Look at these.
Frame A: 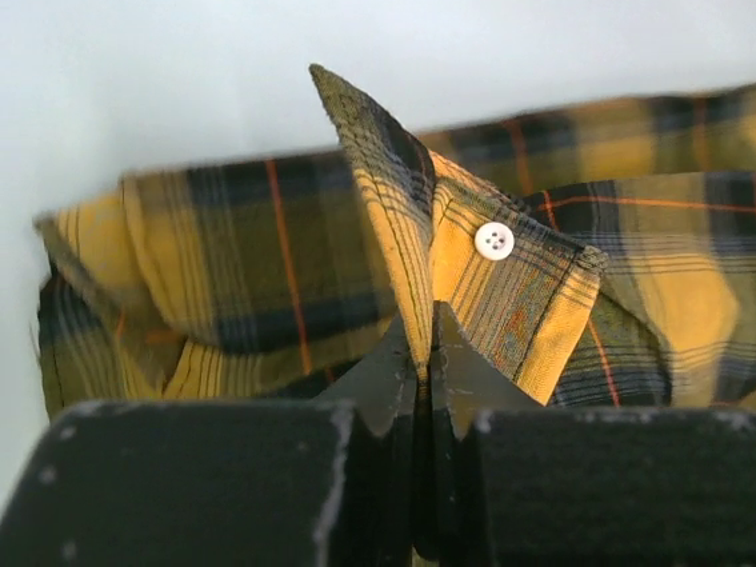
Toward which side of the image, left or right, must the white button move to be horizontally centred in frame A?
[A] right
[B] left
B
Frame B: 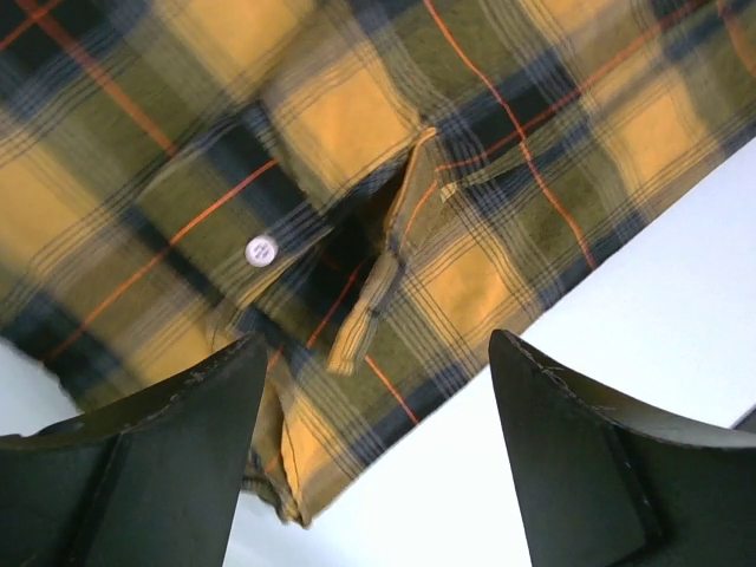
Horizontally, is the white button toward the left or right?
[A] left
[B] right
A
